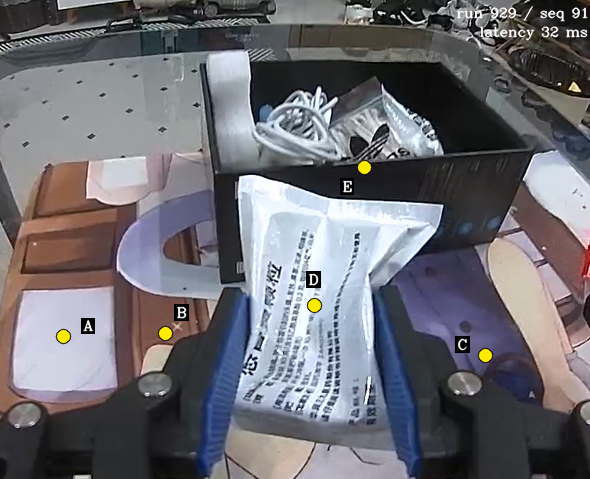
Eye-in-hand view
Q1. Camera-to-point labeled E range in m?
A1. 0.201 m

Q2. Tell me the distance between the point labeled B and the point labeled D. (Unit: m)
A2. 0.117 m

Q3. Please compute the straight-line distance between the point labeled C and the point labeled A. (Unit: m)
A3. 0.217 m

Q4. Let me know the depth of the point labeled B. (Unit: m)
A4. 0.212 m

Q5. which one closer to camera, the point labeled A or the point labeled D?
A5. the point labeled D

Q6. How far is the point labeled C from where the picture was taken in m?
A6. 0.215 m

